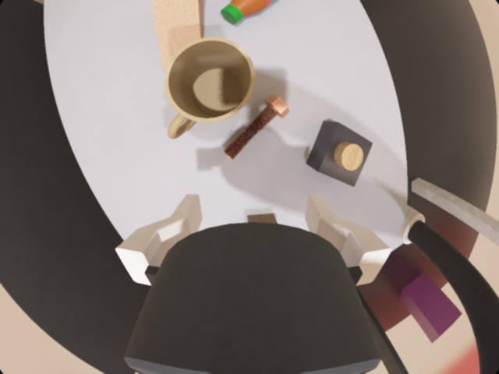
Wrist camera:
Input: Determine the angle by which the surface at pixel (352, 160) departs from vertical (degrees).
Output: 90
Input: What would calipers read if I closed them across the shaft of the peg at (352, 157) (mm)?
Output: 36
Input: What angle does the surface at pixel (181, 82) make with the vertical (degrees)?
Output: 0
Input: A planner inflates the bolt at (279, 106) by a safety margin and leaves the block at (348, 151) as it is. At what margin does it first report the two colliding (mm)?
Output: 60
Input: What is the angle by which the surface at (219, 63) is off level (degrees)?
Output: 89
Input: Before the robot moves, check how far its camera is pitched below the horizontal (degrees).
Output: 69
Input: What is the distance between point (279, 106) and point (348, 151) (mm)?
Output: 106
